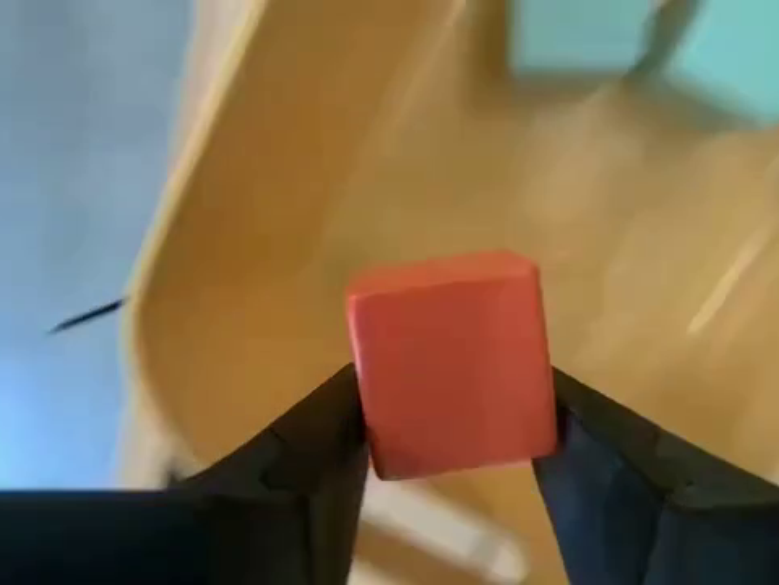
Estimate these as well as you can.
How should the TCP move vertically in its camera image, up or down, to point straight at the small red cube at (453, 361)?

Move the hand up.

